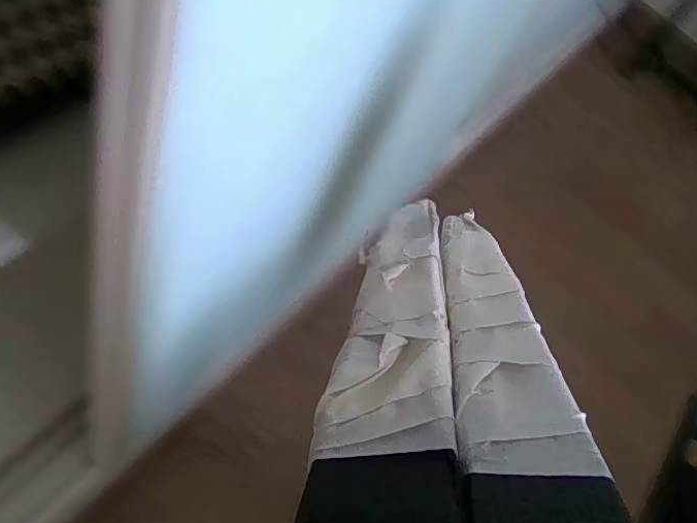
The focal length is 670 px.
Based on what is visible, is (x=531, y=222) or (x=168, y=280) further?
(x=531, y=222)

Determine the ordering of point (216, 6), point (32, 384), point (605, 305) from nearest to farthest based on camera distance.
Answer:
point (216, 6)
point (32, 384)
point (605, 305)

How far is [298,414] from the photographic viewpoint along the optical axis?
1.122m

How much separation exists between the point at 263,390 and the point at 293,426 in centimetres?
7.9

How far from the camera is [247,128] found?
0.493 meters

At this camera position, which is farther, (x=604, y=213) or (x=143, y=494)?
(x=604, y=213)

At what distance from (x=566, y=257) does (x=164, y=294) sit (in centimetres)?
134.3

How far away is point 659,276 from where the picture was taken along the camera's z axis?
1.767 meters

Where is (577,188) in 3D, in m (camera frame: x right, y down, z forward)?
(0.649, -0.207, 1.875)

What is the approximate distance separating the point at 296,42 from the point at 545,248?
1347 millimetres

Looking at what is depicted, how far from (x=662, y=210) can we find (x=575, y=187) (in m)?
0.290

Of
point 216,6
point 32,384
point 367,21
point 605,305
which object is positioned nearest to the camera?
point 216,6

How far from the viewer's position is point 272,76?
0.477 m

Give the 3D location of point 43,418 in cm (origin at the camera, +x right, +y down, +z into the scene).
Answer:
(-41.1, 21.2, 92.0)

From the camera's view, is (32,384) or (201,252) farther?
(32,384)

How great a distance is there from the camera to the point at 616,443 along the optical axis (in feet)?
4.660

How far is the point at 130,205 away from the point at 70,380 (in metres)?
0.621

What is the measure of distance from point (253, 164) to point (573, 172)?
1544 mm

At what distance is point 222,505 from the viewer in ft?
3.276

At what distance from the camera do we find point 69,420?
0.929 meters

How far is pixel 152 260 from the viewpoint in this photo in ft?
1.640

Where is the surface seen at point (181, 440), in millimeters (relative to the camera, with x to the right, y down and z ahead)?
(-254, 275, 1038)

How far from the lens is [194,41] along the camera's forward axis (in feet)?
1.220
